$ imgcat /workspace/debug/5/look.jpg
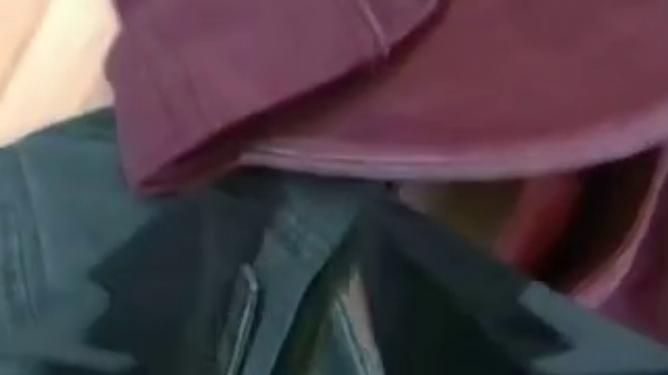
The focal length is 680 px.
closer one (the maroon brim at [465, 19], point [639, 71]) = point [639, 71]
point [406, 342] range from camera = 9.4 cm
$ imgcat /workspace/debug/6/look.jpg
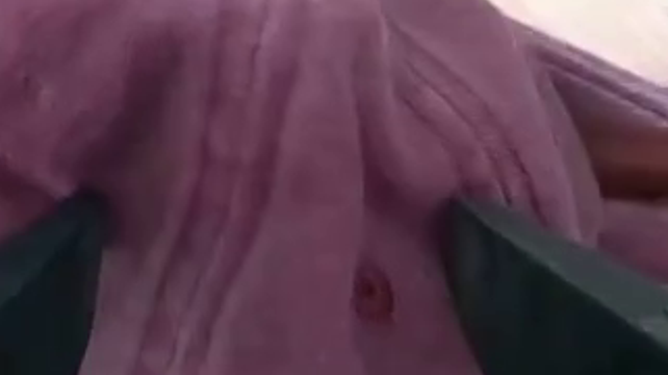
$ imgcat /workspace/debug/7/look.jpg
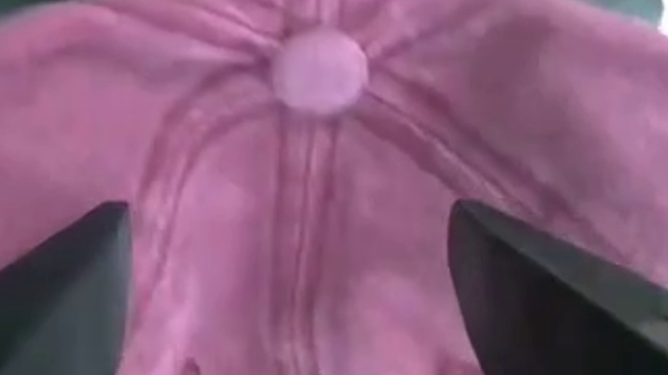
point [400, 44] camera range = 11.8 cm
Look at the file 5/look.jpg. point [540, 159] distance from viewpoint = 16.5 cm
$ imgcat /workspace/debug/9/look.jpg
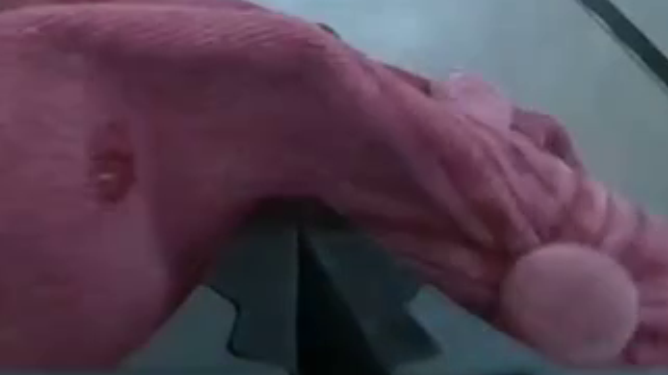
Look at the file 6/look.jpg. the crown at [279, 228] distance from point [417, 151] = 2.6 cm
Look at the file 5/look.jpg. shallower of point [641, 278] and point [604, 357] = point [604, 357]
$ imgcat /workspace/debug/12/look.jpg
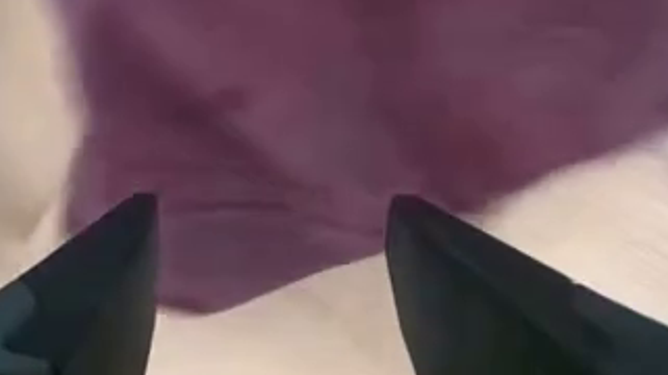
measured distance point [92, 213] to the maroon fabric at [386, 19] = 11.0 cm
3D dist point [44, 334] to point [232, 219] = 14.7 cm
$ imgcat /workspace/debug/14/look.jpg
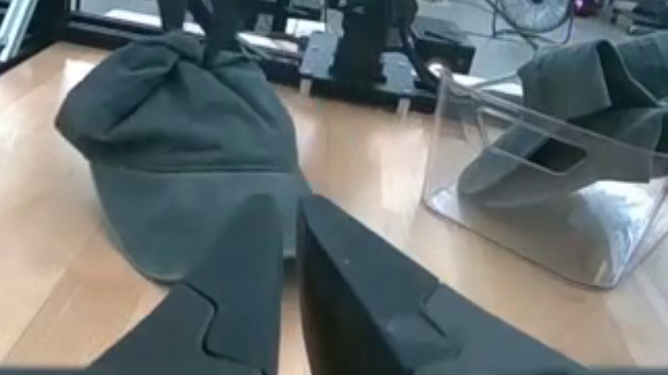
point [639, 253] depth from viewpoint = 56.3 cm
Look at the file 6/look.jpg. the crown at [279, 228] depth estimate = 10.7 cm
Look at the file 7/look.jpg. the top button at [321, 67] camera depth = 11.5 cm
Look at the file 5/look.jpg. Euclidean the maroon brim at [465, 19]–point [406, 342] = 12.1 cm
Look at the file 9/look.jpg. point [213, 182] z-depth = 10.2 cm
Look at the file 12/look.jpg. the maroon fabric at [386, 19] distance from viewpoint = 19.2 cm
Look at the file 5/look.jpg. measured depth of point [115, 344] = 6.0 cm
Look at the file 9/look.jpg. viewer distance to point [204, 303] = 6.9 cm
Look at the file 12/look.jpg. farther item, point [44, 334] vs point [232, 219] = point [232, 219]
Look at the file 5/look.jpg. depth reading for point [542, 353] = 6.7 cm
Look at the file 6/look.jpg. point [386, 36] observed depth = 11.1 cm
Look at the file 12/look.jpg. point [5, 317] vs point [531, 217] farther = point [531, 217]
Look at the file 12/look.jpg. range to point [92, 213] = 21.2 cm
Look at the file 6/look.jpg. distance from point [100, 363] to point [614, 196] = 10.6 cm
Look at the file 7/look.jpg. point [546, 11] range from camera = 11.8 cm
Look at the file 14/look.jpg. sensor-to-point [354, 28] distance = 74.9 cm
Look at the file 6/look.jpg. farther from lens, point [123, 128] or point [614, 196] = point [614, 196]
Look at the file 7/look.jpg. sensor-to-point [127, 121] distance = 11.0 cm
